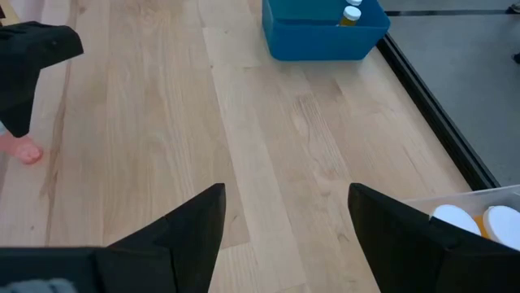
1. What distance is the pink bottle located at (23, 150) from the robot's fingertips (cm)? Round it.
30 cm
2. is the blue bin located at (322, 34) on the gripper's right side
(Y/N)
Y
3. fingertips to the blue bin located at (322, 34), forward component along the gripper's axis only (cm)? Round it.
32 cm
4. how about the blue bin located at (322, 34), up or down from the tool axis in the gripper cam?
up
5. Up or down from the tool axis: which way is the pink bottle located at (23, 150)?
down
